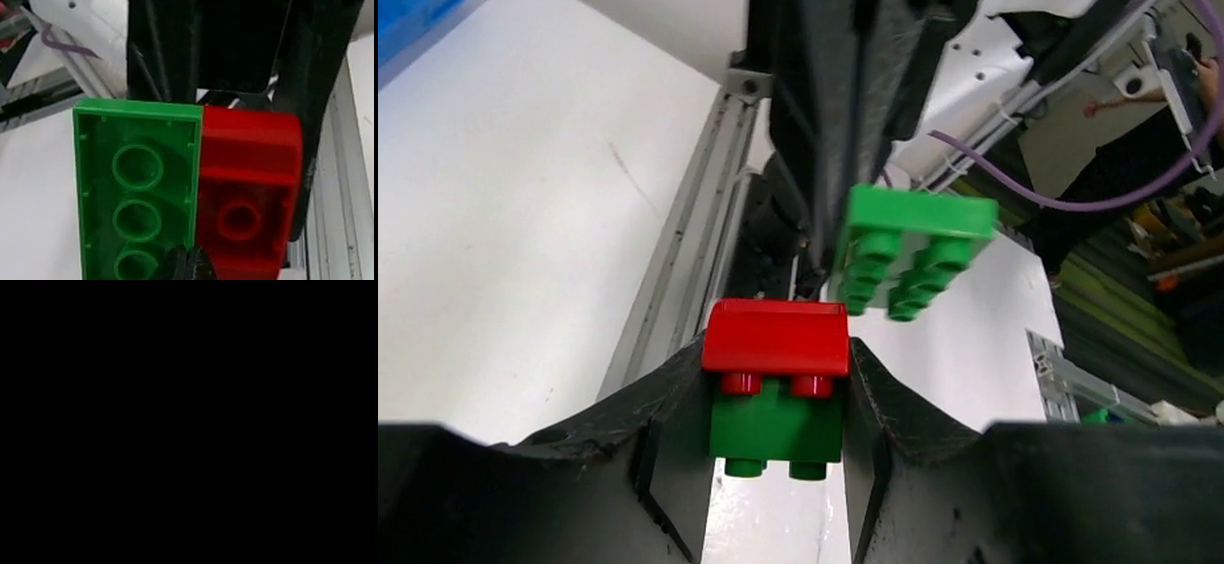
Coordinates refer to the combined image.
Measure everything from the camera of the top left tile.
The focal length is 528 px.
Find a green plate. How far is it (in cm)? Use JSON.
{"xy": [133, 221], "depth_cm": 14.7}
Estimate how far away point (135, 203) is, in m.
0.141
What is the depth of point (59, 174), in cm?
78.2
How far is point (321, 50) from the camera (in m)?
0.171
